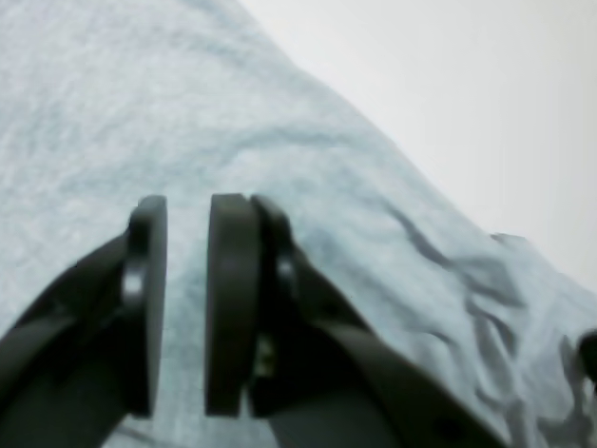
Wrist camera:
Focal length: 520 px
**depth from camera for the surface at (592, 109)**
approx. 59.5 cm

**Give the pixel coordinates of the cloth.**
(18, 93)

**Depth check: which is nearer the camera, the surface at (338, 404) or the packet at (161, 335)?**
I'd need a view that shows the packet, and this one doesn't.

